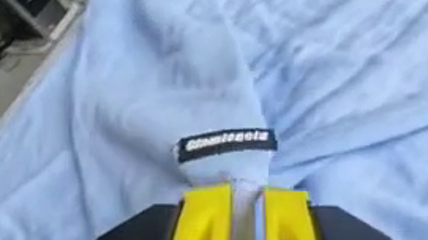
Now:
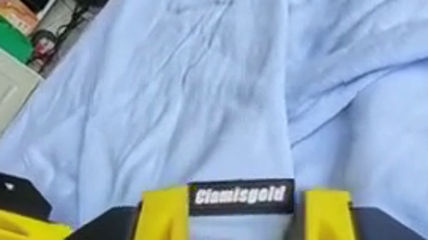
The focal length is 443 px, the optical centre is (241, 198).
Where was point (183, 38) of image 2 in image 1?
[144, 108]
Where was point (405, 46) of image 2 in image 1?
[349, 137]
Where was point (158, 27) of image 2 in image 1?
[114, 92]
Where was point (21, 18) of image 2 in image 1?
out of view
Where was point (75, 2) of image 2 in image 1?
out of view
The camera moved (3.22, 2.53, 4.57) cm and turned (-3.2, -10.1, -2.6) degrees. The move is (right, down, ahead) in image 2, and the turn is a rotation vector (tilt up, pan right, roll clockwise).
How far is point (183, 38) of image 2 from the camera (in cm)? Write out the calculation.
In image 1: (144, 108)
Lens distortion: too large to triangulate
Depth by eye ≈ 34.6 cm
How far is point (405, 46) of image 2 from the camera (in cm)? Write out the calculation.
In image 1: (349, 137)
Lens distortion: too large to triangulate
Depth by eye ≈ 18.9 cm
